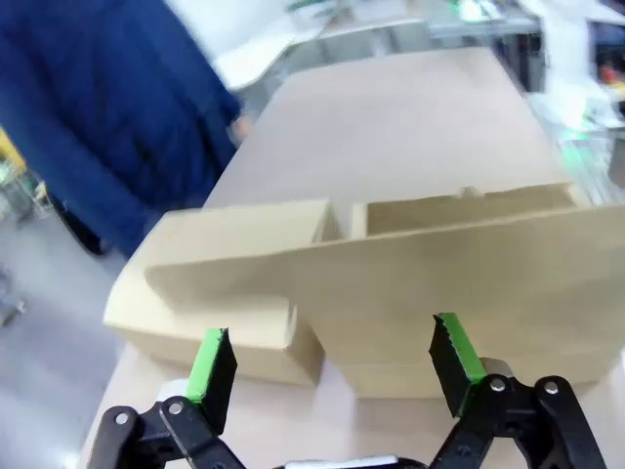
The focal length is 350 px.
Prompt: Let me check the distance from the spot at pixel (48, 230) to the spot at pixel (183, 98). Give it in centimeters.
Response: 305 centimeters.

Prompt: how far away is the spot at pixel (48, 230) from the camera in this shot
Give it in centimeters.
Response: 266 centimeters.

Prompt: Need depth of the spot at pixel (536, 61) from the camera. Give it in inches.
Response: 57 inches.

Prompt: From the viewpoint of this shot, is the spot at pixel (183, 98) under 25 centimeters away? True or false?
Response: False.

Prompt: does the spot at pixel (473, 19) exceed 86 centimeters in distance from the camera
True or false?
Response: True.

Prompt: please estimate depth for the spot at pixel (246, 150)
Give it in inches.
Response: 28 inches.

